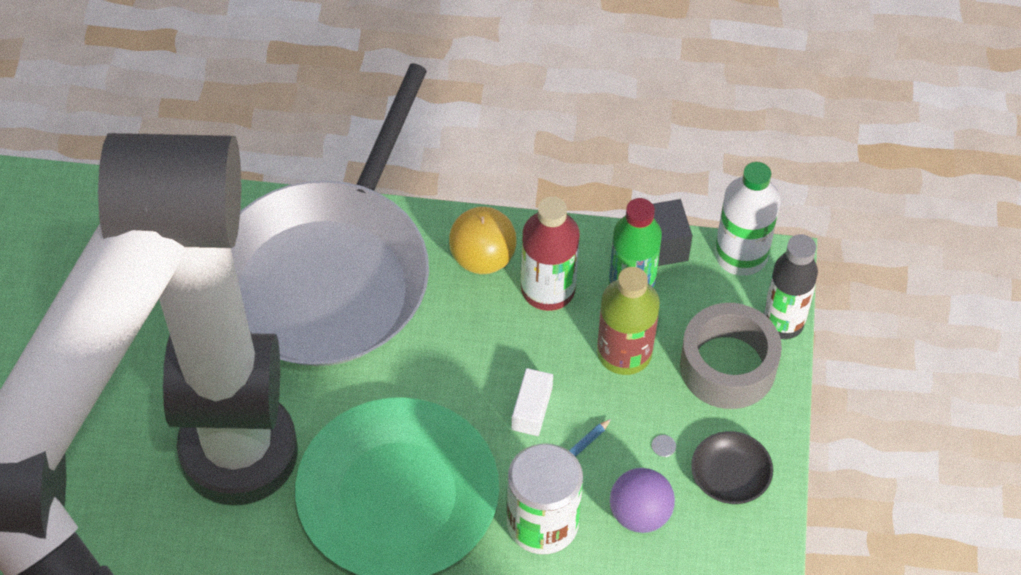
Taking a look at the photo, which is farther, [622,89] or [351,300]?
[622,89]

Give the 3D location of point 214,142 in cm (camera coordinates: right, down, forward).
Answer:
(-24.2, -11.8, 159.6)

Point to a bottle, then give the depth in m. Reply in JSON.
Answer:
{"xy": [550, 256], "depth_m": 2.078}

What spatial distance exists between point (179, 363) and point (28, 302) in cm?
37.1

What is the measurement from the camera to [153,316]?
2159mm

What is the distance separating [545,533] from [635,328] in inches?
9.40

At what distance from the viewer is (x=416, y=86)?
2252 mm

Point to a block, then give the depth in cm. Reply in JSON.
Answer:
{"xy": [532, 402], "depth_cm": 207.0}

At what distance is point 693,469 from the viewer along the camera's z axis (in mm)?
2044

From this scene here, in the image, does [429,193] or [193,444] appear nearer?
[193,444]

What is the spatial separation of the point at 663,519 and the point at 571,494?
11.8cm

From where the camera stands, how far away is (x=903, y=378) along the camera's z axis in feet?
9.91

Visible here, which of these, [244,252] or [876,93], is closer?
[244,252]

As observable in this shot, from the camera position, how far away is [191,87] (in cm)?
331.2

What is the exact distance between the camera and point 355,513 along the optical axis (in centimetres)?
202.8

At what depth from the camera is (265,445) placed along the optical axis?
202.1cm

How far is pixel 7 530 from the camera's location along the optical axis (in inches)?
64.10

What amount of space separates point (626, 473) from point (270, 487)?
0.37 metres

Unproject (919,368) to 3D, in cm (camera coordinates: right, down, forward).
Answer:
(63.4, 12.5, 303.1)
